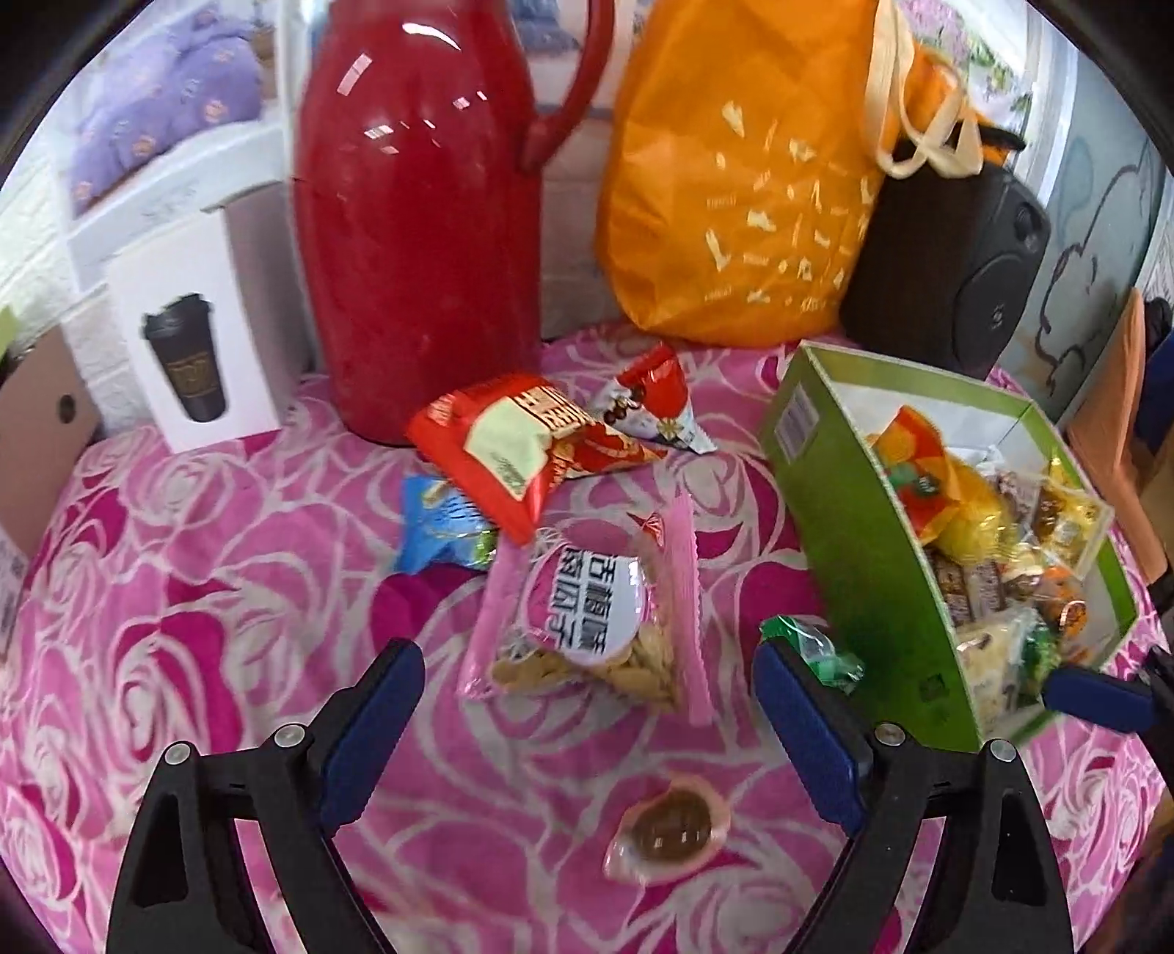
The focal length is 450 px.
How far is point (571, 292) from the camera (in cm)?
32.3
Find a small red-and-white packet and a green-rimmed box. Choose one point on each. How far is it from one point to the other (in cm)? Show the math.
Small red-and-white packet: at (507, 439), depth ≈ 16.5 cm
Green-rimmed box: at (915, 643), depth ≈ 13.1 cm
Difference in the image plane ≈ 17.0 cm
Depth difference = 16.5 − 13.1 = 3.4 cm
Total distance = √(difference in the image plane² + depth difference²) = √(17.0² + 3.4²) = 17.3 cm
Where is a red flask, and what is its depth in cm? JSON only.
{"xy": [425, 147], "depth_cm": 13.4}
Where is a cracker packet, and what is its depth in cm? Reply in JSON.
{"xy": [569, 610], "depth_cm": 13.6}
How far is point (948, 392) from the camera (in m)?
0.23
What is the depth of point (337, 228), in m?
0.15
